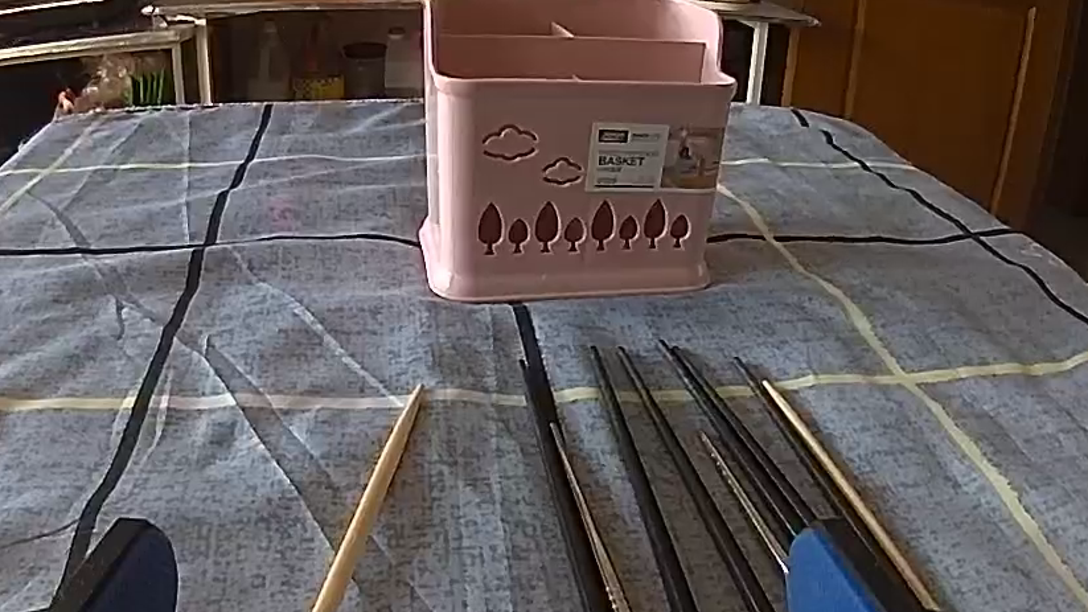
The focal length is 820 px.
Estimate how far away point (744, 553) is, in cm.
24.8
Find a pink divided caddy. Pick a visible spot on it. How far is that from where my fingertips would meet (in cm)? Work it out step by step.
Where the fingertips would meet: pixel (483, 511), depth ≈ 13.1 cm
Pink divided caddy: pixel (578, 115), depth ≈ 36.5 cm
Forward = object depth − fingertip depth = 36.5 − 13.1 = 23.4 cm
Right of the fingertips ≈ 4.3 cm
Down from the fingertips ≈ -11.9 cm
Total distance = √(forward² + right² + down²) = √(23.4² + 4.3² + (-11.9)²) = 26.6 cm
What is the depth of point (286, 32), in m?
1.59
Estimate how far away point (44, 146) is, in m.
0.61
